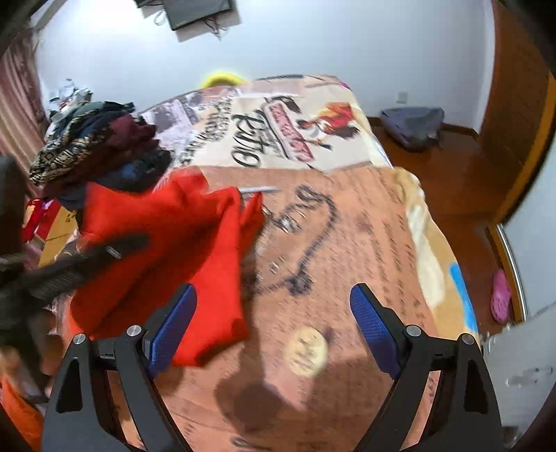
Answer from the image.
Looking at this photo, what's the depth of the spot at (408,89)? Somewhere near 1.025 meters.
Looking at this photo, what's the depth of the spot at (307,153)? Somewhere near 0.427 meters.
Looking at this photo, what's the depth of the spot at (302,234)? Somewhere near 0.263 meters.
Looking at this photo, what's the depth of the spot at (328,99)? Somewhere near 0.523 meters.
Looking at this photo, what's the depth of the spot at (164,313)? Somewhere near 0.080 meters.
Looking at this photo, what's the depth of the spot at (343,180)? Somewhere near 0.337 meters.
